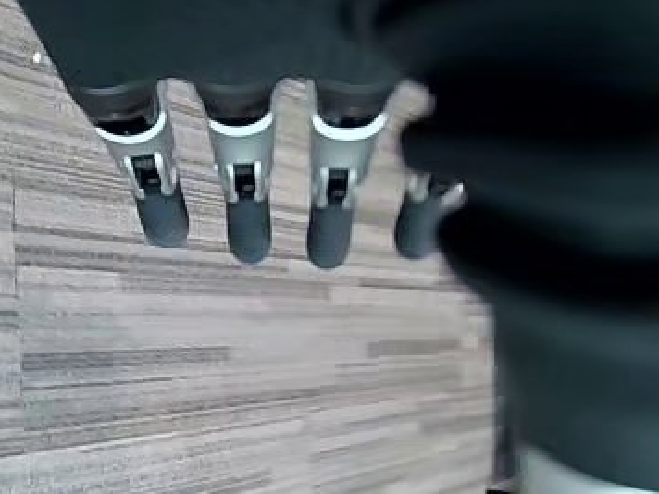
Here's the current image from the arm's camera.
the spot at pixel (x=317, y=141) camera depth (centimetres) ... 13.8
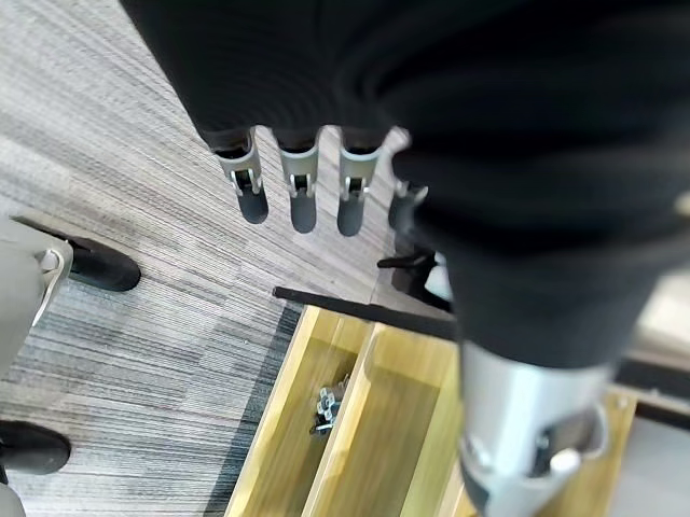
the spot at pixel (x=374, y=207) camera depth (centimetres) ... 89.0
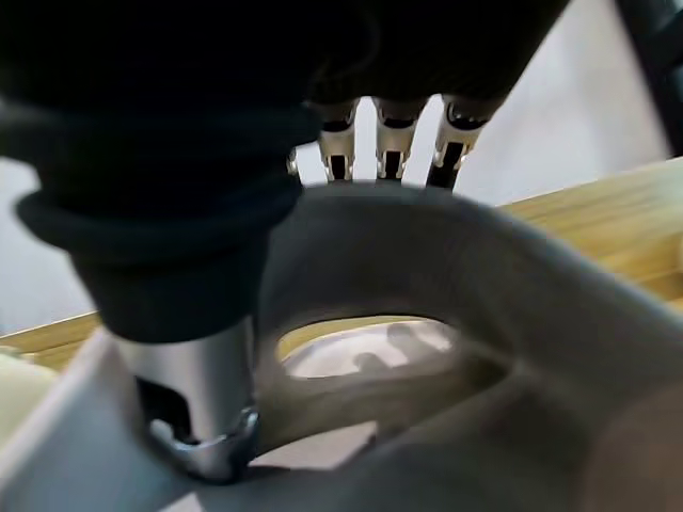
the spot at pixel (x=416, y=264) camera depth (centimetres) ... 11.4
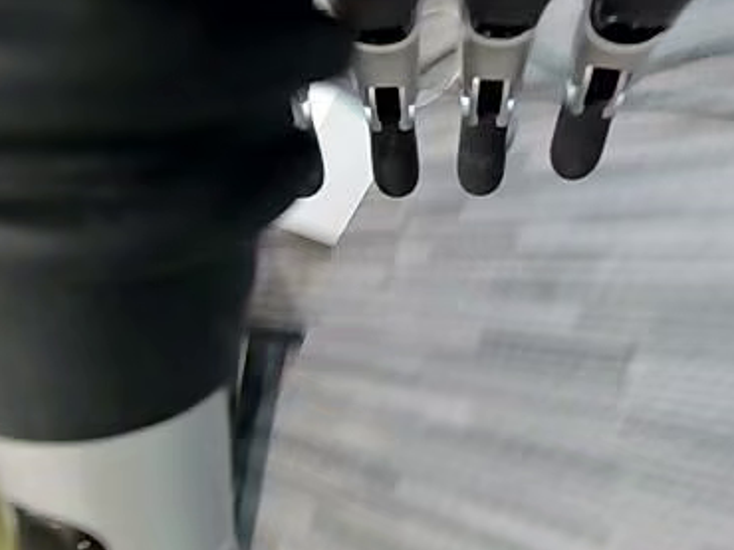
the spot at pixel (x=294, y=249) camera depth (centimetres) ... 109.3
